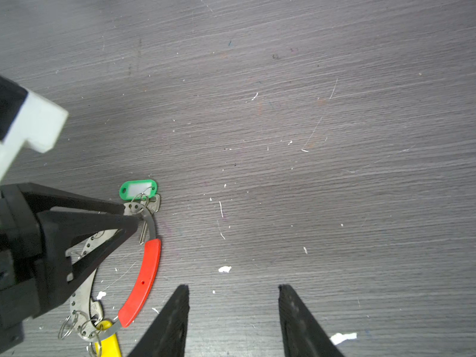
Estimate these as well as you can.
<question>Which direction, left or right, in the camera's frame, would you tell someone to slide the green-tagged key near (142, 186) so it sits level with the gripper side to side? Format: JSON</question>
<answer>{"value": "right"}</answer>
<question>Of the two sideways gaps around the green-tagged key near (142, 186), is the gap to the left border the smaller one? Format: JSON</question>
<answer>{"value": "yes"}</answer>
